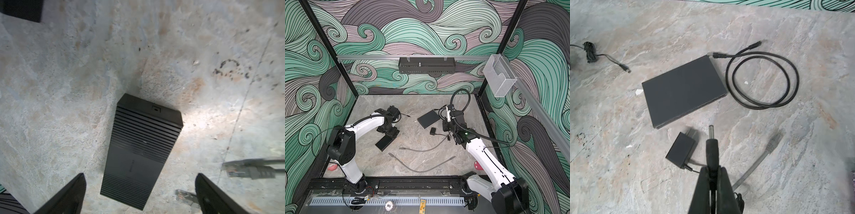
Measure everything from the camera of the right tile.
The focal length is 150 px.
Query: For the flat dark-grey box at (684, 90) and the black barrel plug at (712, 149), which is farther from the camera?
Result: flat dark-grey box
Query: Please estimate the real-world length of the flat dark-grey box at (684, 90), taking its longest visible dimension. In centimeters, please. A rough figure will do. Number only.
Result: 16
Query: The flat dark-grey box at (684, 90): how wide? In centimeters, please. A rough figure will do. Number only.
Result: 11
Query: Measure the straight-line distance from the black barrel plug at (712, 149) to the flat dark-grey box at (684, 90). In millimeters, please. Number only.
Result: 242
